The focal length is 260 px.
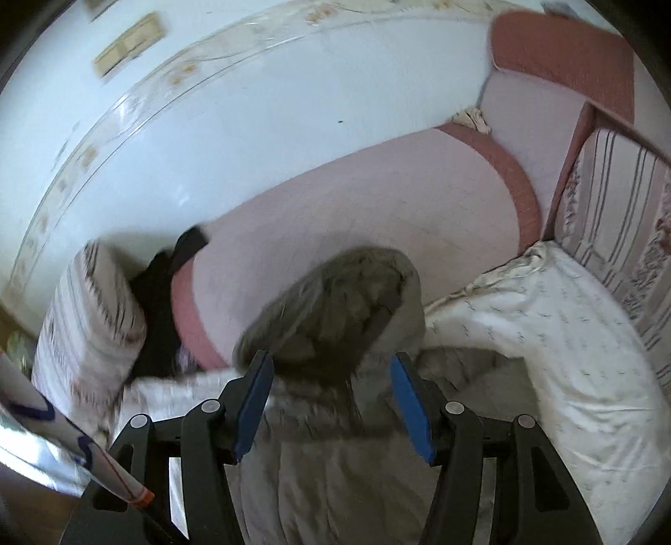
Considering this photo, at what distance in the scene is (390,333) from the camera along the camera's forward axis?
34.2 cm

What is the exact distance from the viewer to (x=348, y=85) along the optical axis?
0.42 metres

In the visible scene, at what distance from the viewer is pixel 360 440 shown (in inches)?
11.88

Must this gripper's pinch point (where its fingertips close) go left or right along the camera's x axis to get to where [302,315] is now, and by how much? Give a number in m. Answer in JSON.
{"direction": "left", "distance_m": 0.030}

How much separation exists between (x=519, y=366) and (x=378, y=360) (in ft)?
0.70

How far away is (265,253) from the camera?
42.6cm

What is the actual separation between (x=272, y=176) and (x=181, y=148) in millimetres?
226

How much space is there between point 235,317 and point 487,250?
47.4 cm

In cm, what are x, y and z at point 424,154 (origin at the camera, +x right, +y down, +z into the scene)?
(18.4, -26.6, 43.6)

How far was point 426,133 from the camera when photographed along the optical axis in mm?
484

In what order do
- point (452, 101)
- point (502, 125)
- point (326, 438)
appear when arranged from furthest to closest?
point (452, 101) → point (502, 125) → point (326, 438)

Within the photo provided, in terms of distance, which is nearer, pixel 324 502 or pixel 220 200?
pixel 324 502

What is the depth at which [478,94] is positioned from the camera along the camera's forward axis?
17.85 inches

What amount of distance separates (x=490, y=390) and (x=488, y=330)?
0.14 m

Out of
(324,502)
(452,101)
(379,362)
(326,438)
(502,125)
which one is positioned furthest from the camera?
(452,101)

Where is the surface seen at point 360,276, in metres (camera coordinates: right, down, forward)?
(0.035, -0.016, 0.315)

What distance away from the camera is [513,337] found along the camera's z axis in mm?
358

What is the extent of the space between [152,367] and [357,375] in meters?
0.50

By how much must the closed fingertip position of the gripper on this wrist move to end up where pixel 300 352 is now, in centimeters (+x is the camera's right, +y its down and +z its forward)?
(-4.5, 5.4, 22.7)

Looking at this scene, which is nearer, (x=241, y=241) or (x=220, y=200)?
(x=241, y=241)

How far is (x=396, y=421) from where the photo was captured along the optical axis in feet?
1.09

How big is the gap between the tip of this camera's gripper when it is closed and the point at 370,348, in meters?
0.25

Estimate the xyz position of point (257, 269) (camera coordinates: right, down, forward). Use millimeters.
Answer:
(-125, -32, 424)

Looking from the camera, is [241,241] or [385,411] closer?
[385,411]

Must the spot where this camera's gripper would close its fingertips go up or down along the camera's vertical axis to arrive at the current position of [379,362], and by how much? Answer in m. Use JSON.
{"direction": "down", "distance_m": 0.073}

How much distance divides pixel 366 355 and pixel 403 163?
13.94 inches

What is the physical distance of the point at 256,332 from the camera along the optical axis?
0.27m
